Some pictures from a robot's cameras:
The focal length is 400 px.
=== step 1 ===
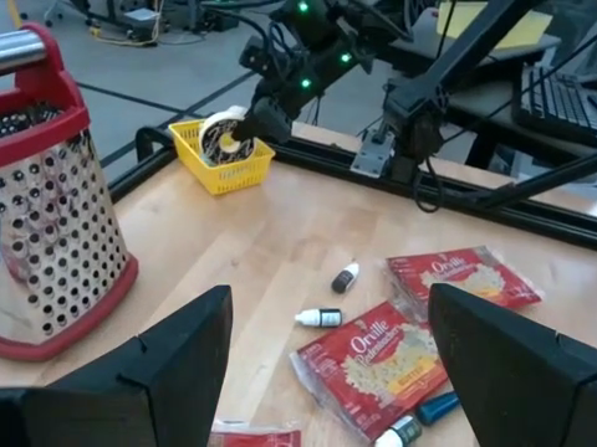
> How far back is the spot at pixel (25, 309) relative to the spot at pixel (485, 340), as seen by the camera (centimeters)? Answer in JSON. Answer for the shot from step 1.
{"result_cm": 23.5}
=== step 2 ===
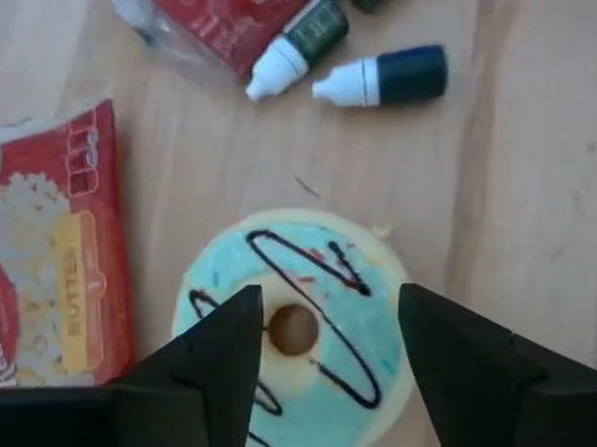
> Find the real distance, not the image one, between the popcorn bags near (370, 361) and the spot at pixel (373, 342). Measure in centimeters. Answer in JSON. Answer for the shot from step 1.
{"result_cm": 2.5}
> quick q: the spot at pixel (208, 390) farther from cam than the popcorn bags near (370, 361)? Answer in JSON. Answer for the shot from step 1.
{"result": false}
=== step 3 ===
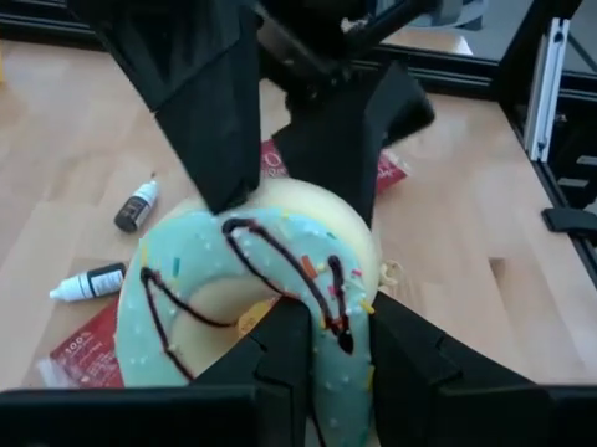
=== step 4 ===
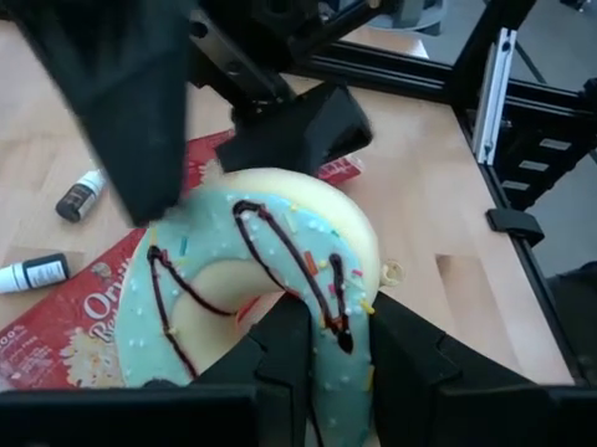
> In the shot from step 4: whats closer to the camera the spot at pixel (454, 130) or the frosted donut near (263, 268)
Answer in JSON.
{"result": "frosted donut near (263, 268)"}
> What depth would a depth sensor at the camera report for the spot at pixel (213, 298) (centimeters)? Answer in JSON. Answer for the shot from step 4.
{"result_cm": 9.4}
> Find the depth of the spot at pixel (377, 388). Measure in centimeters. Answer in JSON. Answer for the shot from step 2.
{"result_cm": 11.0}
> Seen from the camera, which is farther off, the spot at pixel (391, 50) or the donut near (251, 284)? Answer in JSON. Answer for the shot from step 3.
{"result": "spot at pixel (391, 50)"}
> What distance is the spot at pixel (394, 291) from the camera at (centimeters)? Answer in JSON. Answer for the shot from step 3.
{"result_cm": 30.3}
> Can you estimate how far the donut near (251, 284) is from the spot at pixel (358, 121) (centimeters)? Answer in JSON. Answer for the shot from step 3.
{"result_cm": 7.5}
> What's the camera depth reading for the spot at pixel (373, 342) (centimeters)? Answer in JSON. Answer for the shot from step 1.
{"result_cm": 40.3}
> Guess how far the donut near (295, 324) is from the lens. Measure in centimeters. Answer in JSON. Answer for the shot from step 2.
{"result_cm": 12.0}
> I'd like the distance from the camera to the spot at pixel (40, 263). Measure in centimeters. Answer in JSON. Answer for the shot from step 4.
{"result_cm": 24.6}
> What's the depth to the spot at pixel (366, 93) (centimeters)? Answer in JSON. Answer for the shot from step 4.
{"result_cm": 49.2}
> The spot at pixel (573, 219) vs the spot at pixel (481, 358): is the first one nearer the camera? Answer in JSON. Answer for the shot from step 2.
{"result": false}
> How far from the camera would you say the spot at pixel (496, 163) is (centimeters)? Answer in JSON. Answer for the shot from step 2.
{"result_cm": 14.1}
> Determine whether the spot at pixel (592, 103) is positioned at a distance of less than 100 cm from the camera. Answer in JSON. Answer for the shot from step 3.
{"result": true}
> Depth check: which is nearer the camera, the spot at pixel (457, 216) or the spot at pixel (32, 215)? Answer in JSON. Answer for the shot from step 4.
{"result": "spot at pixel (32, 215)"}
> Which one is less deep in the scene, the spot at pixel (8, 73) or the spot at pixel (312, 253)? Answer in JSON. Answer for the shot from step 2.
{"result": "spot at pixel (312, 253)"}
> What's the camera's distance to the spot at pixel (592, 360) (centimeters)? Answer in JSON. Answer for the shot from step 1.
{"result_cm": 6.4}
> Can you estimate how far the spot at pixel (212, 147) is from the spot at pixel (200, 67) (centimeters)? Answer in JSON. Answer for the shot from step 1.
{"result_cm": 333.7}
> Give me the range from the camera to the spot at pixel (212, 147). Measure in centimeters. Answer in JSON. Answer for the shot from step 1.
{"result_cm": 57.9}
